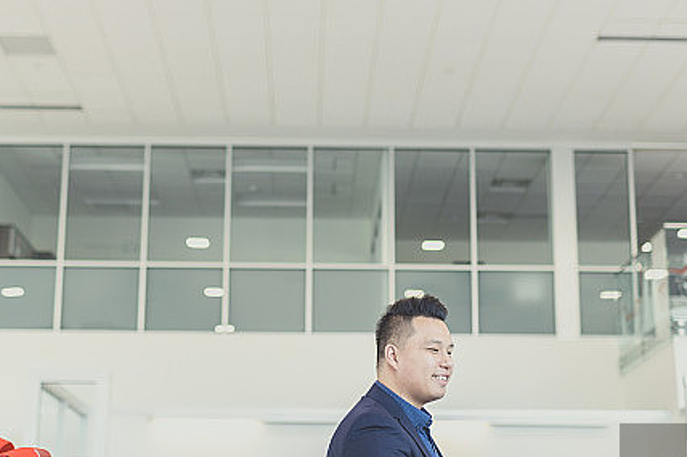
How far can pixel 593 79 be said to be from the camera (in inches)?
409

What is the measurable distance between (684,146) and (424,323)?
968 centimetres

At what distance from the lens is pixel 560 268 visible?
1184cm

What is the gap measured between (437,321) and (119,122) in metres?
9.05

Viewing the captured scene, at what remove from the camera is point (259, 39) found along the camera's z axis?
958 centimetres

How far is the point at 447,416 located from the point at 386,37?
11.6ft

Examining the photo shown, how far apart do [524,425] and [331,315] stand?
2220mm

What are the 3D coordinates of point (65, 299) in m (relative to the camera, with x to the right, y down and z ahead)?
(-2.80, 0.71, 11.63)

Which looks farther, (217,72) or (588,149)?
(588,149)

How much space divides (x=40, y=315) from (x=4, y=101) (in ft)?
7.02

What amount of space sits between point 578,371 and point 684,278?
159cm

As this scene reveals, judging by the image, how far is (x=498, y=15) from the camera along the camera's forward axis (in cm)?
913

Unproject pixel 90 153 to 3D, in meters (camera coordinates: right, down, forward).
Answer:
(-2.63, -0.78, 12.10)

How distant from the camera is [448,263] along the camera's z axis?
11.9 m

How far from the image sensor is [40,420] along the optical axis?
9.98 meters

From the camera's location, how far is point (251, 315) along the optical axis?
460 inches

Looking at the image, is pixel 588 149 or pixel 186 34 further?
pixel 588 149

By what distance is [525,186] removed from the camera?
12151mm

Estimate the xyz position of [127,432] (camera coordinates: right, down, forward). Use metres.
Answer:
(-2.07, 1.96, 11.05)

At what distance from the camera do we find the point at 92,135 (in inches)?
473
